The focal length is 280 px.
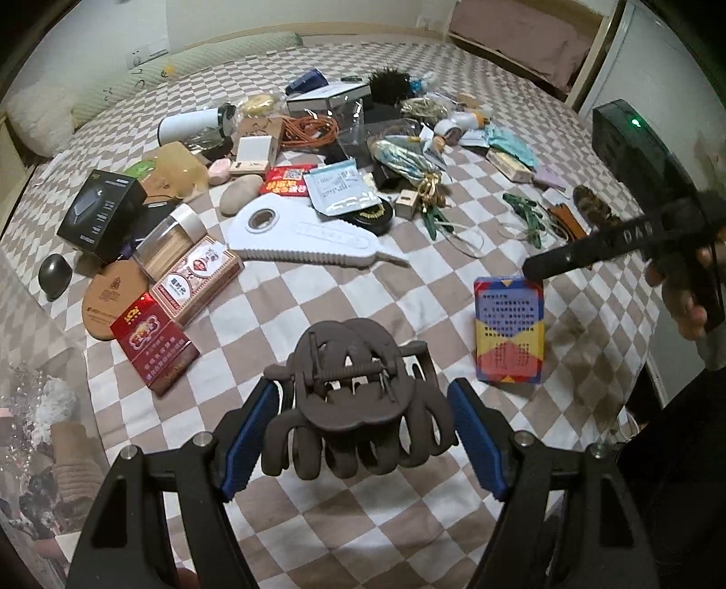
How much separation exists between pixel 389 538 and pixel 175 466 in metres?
0.175

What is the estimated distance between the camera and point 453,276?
0.890ft

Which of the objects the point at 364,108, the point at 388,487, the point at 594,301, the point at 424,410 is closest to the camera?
the point at 424,410

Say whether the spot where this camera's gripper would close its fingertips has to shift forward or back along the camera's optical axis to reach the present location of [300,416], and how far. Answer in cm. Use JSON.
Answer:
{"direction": "back", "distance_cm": 4.1}

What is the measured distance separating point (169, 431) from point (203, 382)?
2.14 inches

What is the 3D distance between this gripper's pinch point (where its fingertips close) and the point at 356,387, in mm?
35

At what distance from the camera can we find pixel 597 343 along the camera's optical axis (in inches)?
9.78

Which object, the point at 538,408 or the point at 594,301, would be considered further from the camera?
the point at 594,301

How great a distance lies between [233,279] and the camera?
24.8cm

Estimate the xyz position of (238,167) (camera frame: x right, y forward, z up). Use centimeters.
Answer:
(-16.1, 30.8, 18.9)

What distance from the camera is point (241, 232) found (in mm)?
260

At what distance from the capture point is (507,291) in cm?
19.3

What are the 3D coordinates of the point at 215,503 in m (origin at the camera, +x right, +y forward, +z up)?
(-0.034, 0.047, -0.045)

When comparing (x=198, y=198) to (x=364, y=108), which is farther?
(x=364, y=108)

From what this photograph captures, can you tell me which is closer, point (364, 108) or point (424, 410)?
point (424, 410)

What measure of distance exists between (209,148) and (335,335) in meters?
0.399

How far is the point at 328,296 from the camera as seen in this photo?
0.247m

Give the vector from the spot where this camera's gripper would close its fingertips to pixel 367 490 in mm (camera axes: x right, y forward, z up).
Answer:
(5, 43, -97)

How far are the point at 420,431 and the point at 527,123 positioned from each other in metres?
0.857

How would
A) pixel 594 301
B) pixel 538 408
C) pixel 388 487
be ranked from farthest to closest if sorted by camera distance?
pixel 594 301, pixel 538 408, pixel 388 487

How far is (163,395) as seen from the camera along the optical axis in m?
0.185

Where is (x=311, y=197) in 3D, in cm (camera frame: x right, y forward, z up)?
(-5.3, 28.6, 12.3)

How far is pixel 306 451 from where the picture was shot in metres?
0.088

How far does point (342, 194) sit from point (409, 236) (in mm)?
85

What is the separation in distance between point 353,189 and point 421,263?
0.355 ft

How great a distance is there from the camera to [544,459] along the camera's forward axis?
56 mm

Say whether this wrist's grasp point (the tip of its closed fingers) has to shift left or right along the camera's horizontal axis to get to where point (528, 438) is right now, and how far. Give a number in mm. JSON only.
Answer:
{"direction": "right", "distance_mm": 50}
